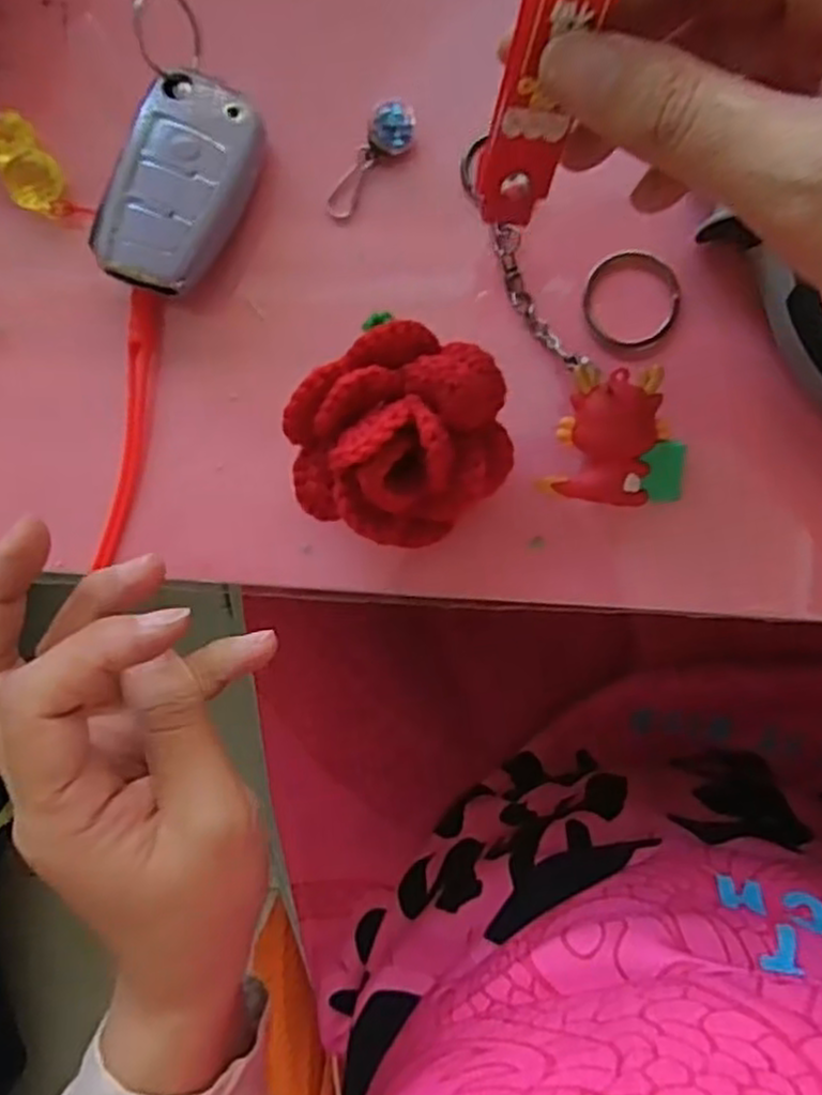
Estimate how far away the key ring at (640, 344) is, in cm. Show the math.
Edge pixels: (631, 250), (631, 356)
Actual size ≈ 3.5 cm
Size in the image = 356 - 250 = 106 px
Focal length ≈ 800 px
Distance from the camera = focal length * actual size / size in the image = 800 * 3.5 / 106 = 26.4 cm
